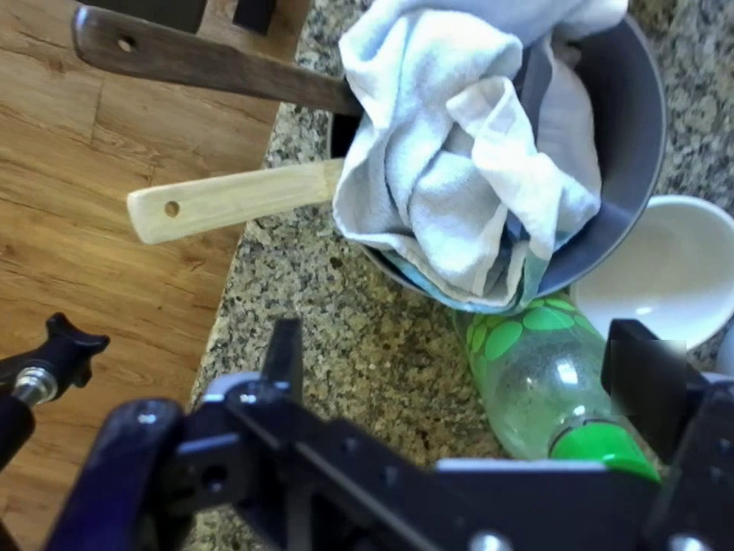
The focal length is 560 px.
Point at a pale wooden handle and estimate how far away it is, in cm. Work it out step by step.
Position in the image: (180, 209)
Opposite edges: (233, 174), (242, 222)
Size in pixels = sqrt((242 - 233)^2 + (222 - 174)^2) = 49 px
True size ≈ 2.4 cm
Distance from the camera = focal length * true size / size in pixels = 560 * 2.4 / 49 = 27.4 cm
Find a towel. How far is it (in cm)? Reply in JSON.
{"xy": [449, 171], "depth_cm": 31.5}
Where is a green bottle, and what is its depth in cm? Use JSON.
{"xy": [534, 350], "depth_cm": 31.3}
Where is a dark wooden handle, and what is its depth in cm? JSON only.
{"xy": [130, 47], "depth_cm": 23.9}
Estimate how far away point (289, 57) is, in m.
1.254
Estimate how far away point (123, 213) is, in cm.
140.3
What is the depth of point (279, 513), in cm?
10.4
